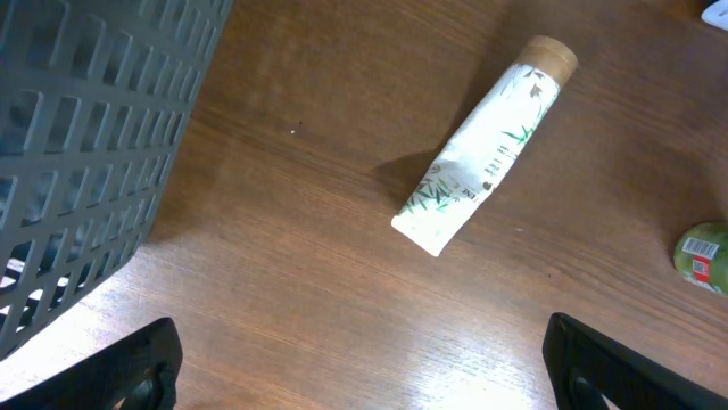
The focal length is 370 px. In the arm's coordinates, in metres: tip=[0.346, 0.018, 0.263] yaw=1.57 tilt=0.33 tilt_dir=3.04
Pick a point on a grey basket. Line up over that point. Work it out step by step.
Grey basket: at (105, 58)
Going straight down, the gripper lands at: (353, 205)
Error right in the picture ≈ -0.122 m
Error up in the picture ≈ 0.093 m
Picture right, in the arm's axes = (cos(yaw), sin(yaw)) = (cos(1.57), sin(1.57)) = (0.001, 1.000)
Picture up, in the arm's axes = (-sin(yaw), cos(yaw)) = (-1.000, 0.001)
Move = error right × picture right + error up × picture up = -0.122 × (0.001, 1.000) + 0.093 × (-1.000, 0.001) = (-0.093, -0.122) m
Goal = tip + move = (0.346, 0.018) + (-0.093, -0.122) = (0.253, -0.104) m
Length of the move = √((-0.093)² + (-0.122)²) = 0.153 m
Lined up before the move (within 0.02 m)? 0.153 ≥ 0.02, so no
